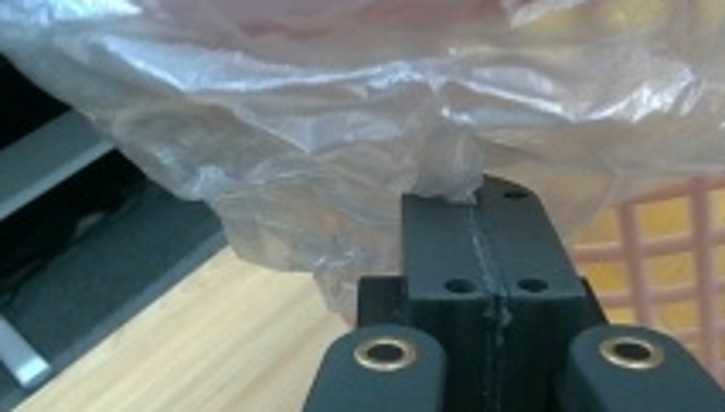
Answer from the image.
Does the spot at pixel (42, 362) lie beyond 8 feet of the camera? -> No.
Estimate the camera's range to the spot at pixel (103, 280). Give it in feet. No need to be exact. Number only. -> 6
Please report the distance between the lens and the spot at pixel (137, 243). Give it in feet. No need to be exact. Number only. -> 7
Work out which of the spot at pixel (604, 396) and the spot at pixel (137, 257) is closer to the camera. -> spot at pixel (604, 396)
